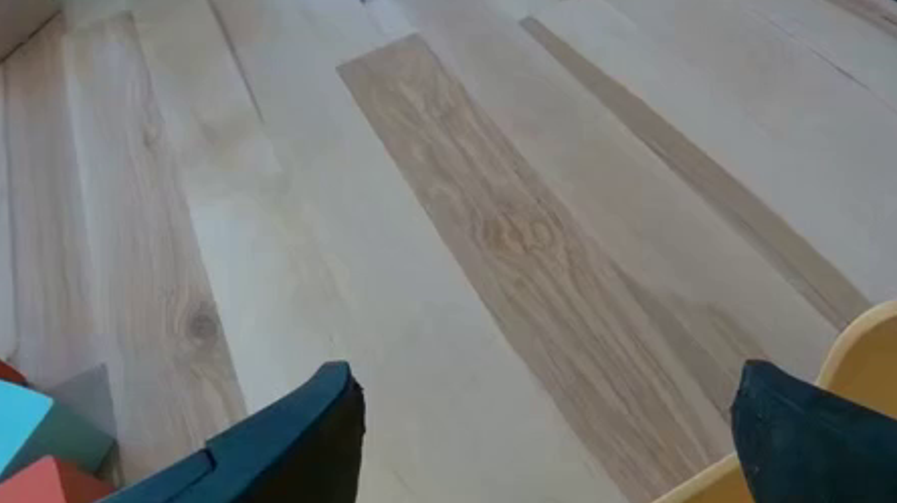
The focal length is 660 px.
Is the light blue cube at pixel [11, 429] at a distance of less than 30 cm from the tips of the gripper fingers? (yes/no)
Yes.
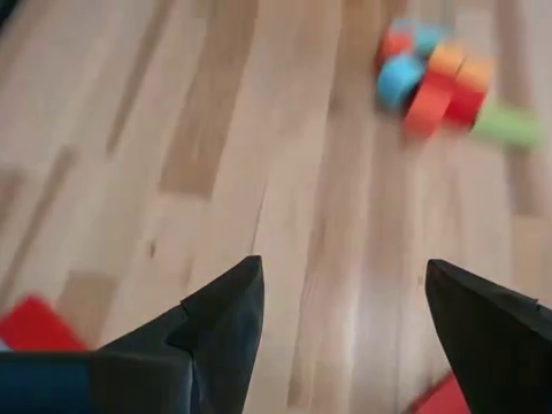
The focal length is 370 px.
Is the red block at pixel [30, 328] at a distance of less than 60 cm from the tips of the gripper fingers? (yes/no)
Yes.
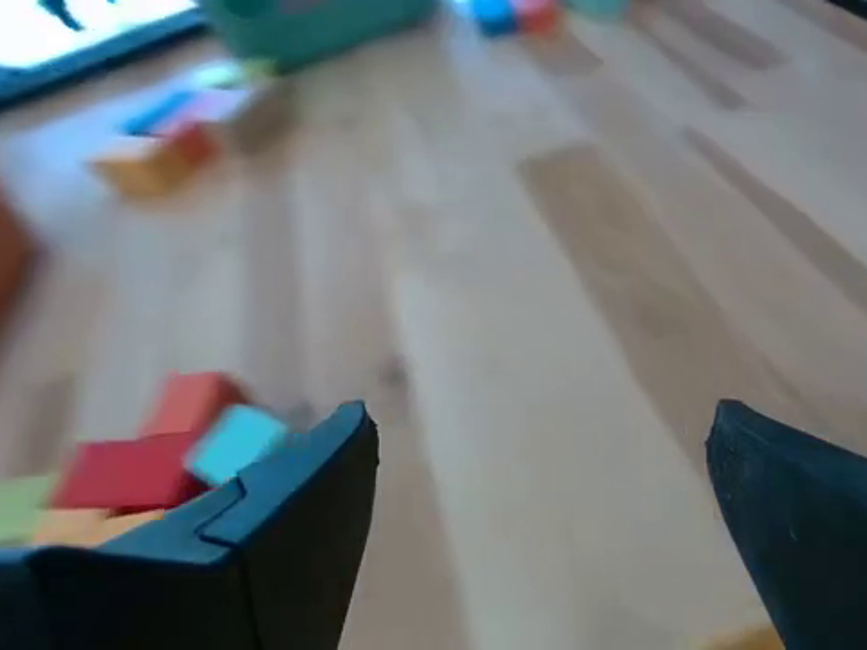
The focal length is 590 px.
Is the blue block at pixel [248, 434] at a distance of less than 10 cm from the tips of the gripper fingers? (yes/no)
No.
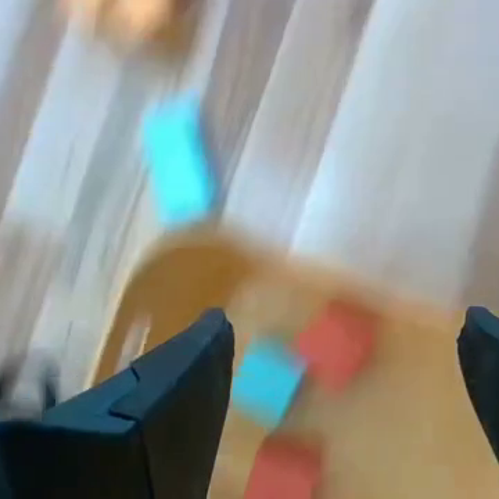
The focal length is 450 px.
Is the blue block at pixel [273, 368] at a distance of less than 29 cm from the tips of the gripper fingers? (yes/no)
Yes.
